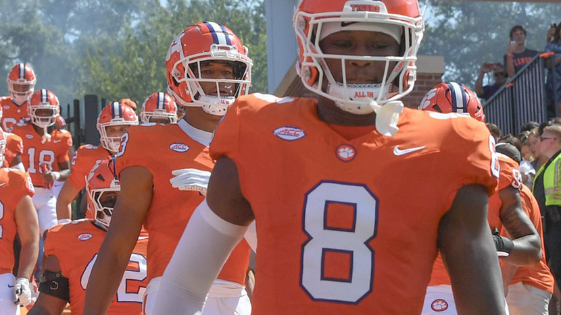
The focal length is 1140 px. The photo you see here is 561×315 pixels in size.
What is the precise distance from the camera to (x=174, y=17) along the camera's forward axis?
240ft

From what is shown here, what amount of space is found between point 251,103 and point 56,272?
320 cm

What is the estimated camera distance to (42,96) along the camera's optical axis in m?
13.4

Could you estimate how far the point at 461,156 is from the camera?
2.75 m

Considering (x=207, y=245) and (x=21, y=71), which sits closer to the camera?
(x=207, y=245)

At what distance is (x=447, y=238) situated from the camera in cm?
281

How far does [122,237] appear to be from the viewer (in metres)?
4.45

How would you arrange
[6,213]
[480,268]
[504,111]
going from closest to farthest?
[480,268]
[6,213]
[504,111]

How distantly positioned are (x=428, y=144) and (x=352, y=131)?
20 centimetres

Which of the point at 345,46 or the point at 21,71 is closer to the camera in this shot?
the point at 345,46

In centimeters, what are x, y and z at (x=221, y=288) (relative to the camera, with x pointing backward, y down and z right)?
(-452, 52, -24)

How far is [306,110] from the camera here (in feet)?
9.49

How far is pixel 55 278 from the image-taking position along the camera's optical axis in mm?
5816

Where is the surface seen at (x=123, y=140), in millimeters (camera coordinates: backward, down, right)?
(-4685, -69, -645)

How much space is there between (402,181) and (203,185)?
1.90 meters

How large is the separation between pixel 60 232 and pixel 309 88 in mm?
3241

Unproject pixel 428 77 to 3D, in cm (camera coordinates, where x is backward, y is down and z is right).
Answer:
(-1415, -99, 185)

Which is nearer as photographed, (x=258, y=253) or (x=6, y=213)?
(x=258, y=253)

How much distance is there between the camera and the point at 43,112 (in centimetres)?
1350

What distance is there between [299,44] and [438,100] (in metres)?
3.34

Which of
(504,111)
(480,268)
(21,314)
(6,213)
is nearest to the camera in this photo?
(480,268)

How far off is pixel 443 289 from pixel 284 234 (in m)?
3.03

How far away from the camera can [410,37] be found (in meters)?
2.95
